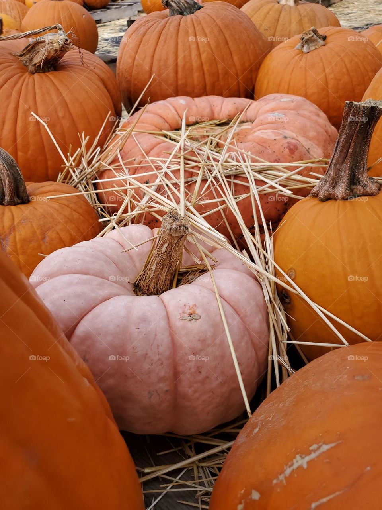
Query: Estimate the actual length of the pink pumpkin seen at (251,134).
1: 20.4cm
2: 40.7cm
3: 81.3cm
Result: 2
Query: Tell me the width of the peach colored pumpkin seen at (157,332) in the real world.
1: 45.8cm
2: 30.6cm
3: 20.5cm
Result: 2
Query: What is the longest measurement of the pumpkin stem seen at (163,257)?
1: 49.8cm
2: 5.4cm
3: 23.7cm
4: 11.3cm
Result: 4
